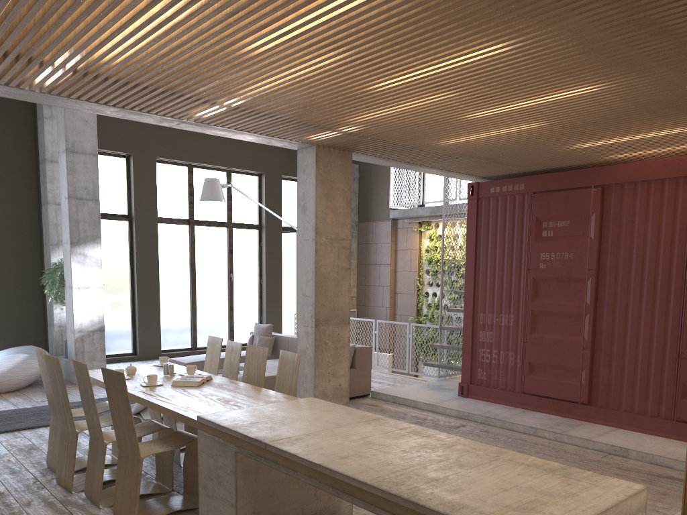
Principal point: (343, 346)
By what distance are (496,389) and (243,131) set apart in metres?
4.87

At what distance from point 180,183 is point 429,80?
32.5 ft

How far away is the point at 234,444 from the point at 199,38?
246 centimetres

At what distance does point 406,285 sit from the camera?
1359 cm

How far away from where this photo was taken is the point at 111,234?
39.7 feet

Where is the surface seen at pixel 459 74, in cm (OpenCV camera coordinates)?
(79, -185, 400)

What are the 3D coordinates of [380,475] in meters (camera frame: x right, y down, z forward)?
(0.18, 0.64, 2.92)

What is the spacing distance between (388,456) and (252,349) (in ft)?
9.55

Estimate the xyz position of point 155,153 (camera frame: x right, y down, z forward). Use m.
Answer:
(-3.93, -4.04, 12.32)

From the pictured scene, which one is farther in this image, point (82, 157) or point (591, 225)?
point (82, 157)

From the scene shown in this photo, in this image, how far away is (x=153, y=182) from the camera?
12.4 m

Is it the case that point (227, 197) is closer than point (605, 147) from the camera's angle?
No

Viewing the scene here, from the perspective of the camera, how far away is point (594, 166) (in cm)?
732

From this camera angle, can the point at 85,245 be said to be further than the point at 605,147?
Yes

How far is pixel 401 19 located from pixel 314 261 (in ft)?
11.3

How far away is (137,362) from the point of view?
12322 millimetres

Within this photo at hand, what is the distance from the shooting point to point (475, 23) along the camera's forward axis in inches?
126

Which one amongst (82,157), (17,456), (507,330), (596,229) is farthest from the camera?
(82,157)

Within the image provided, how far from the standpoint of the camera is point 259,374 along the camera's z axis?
5.71m

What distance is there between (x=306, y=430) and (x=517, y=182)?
5.50m

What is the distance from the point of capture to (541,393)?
773 cm

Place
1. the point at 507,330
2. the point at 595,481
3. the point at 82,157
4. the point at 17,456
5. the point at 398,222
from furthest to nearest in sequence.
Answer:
the point at 398,222 → the point at 82,157 → the point at 507,330 → the point at 17,456 → the point at 595,481

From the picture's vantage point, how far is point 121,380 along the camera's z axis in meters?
4.23
